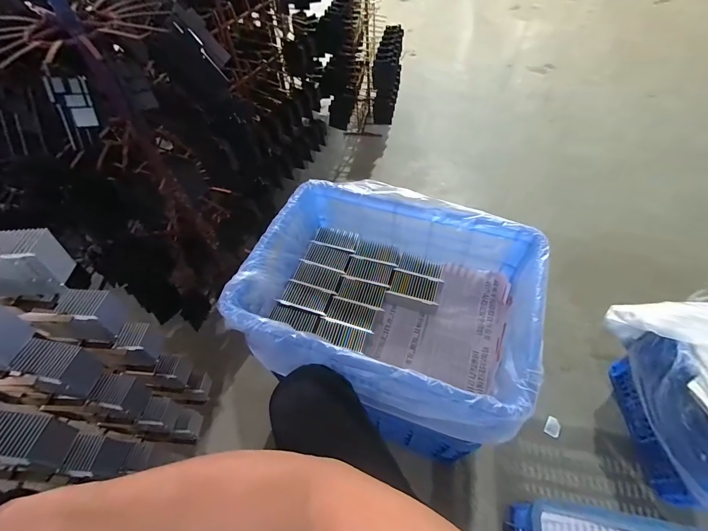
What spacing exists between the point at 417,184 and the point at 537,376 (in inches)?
46.44

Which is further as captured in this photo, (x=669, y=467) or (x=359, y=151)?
(x=359, y=151)

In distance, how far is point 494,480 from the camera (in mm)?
803

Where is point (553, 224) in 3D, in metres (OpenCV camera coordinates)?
(0.771, -0.160, 1.272)

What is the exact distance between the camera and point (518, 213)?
132.9 centimetres

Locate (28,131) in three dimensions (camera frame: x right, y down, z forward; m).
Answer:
(-0.533, -0.220, 0.540)

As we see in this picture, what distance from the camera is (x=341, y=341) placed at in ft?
2.066

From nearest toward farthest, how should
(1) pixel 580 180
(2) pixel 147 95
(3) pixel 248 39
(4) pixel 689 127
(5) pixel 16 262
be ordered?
(5) pixel 16 262, (2) pixel 147 95, (3) pixel 248 39, (1) pixel 580 180, (4) pixel 689 127

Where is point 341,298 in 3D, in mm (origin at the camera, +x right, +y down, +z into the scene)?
(-25, 68, 673)

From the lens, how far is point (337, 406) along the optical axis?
480mm

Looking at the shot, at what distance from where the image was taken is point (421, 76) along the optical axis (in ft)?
5.972

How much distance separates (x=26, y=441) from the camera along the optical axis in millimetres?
395

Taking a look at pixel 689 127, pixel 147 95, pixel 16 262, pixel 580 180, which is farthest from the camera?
pixel 689 127

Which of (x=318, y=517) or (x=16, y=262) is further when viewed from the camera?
(x=16, y=262)

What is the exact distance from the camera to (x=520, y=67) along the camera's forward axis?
211.8 centimetres

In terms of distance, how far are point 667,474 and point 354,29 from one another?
1702mm

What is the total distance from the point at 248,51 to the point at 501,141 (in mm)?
1101

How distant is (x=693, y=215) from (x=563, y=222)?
1.163 feet

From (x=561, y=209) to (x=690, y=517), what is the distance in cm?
95.8

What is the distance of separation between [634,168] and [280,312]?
1440 millimetres

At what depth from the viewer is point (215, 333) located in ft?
3.566

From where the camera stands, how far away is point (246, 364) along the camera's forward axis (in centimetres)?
99.7

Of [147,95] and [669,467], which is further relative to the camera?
[669,467]
